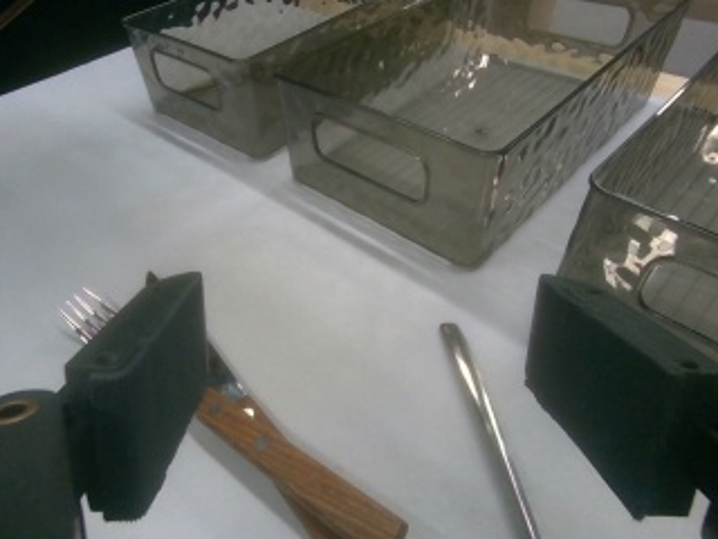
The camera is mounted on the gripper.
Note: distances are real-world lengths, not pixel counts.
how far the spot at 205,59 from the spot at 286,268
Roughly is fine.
161 mm
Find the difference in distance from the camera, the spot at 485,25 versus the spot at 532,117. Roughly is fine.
66 mm
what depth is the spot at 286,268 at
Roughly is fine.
283 mm
